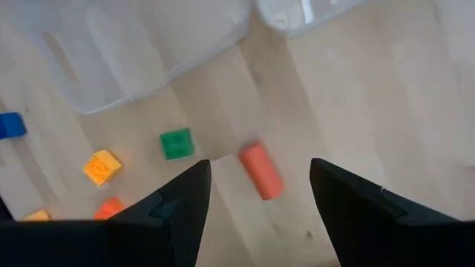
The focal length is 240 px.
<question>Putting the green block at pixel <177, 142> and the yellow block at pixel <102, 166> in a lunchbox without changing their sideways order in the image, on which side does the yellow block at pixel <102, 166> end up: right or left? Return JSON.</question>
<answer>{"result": "left"}</answer>
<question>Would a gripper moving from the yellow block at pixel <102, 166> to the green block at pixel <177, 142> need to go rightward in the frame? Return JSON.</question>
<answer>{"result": "yes"}</answer>
